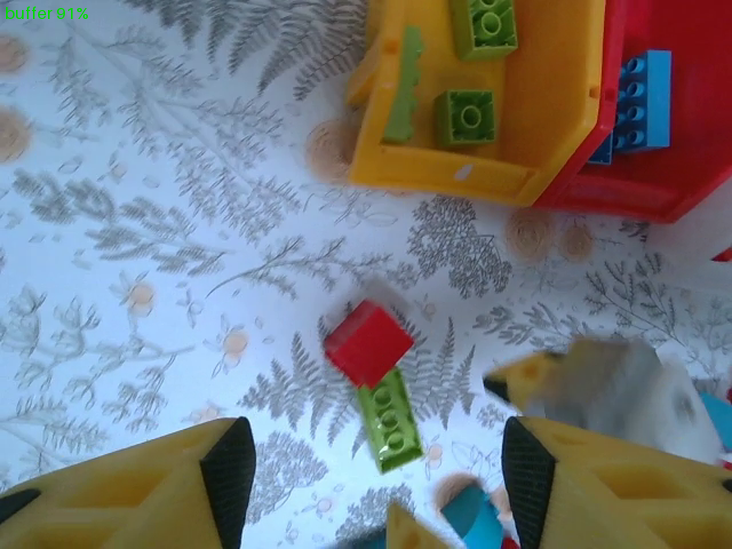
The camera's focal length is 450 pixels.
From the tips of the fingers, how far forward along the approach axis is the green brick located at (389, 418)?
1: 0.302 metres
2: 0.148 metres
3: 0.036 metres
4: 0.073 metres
2: 0.148 metres
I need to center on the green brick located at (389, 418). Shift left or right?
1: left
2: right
2: right
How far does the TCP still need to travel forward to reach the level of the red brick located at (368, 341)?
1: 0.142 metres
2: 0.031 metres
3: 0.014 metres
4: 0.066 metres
1: 0.142 metres
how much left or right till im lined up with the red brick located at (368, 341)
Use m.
0.003 metres left
